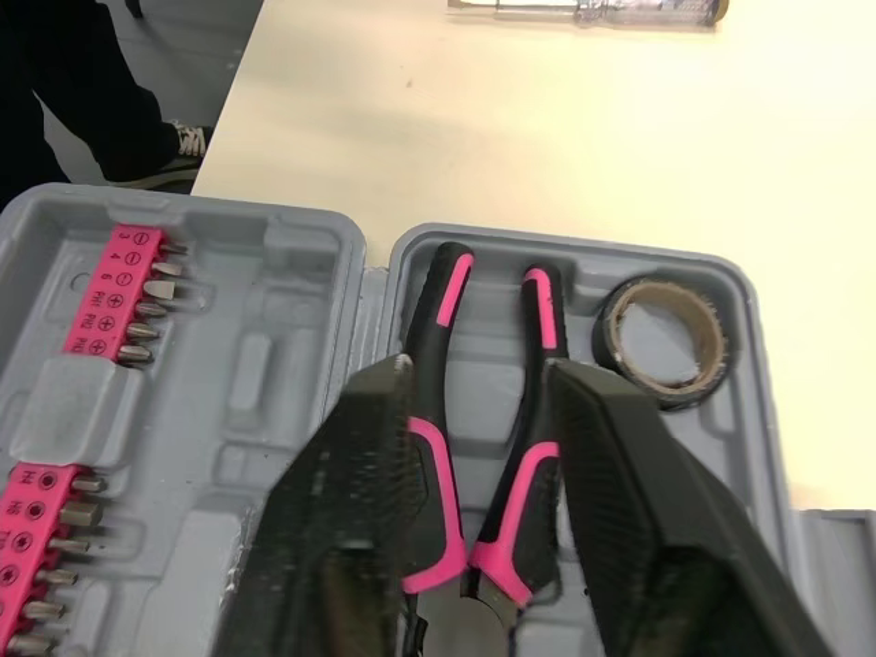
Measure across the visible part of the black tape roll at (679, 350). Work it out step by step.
True span ≈ 4.3 cm
Endpoints: (606, 298), (722, 380)
Apparent span = √((722 - 606)² + (380 - 298)²) = 142 px
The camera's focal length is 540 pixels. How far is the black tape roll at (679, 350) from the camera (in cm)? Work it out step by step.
Distance from the camera = focal length · true span / apparent span = 540 · 4.3 / 142 = 16.4 cm
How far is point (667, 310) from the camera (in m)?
0.18
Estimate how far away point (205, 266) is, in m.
0.18
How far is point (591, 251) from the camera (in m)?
0.17
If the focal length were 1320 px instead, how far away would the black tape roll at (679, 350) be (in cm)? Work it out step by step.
Distance from the camera = focal length · true span / apparent span = 1320 · 4.3 / 142 = 40.0 cm
